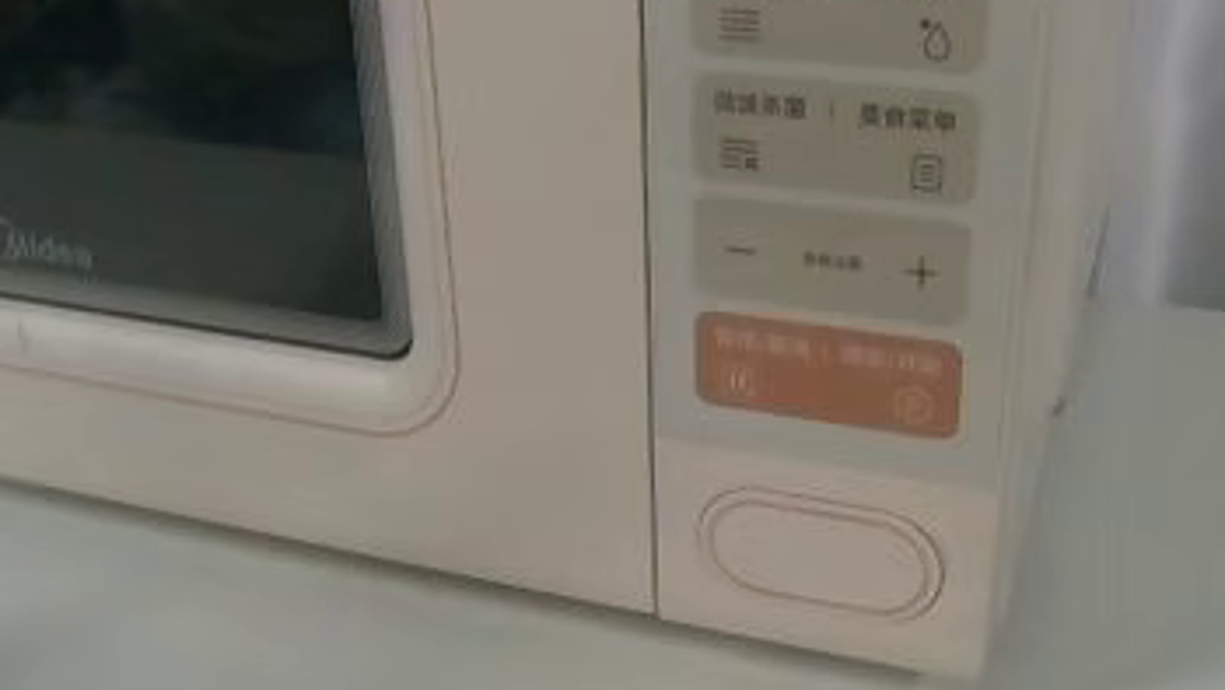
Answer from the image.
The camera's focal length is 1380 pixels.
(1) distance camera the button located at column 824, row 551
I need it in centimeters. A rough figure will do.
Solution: It's 32 centimeters away.
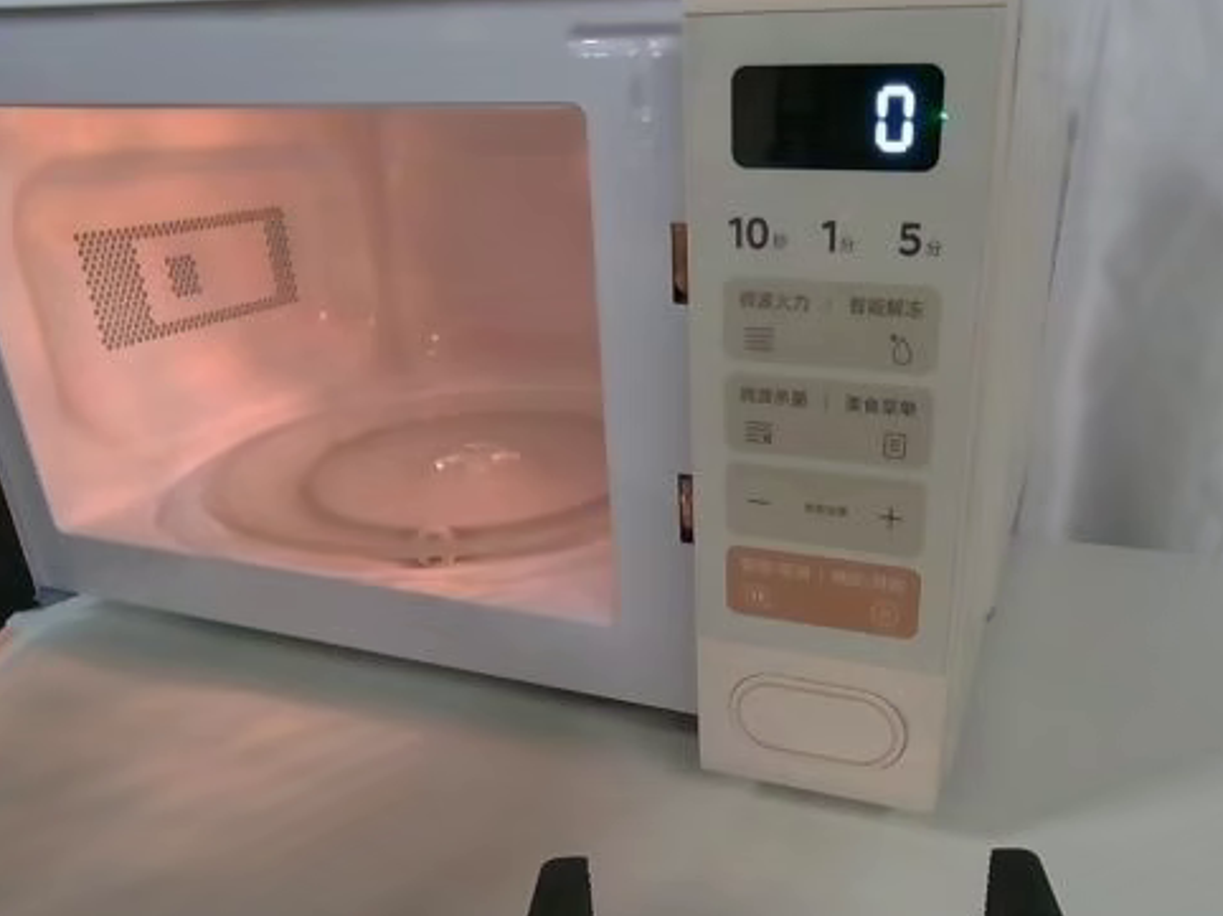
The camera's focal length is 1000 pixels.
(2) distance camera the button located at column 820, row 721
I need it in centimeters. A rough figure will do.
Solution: It's 32 centimeters away.
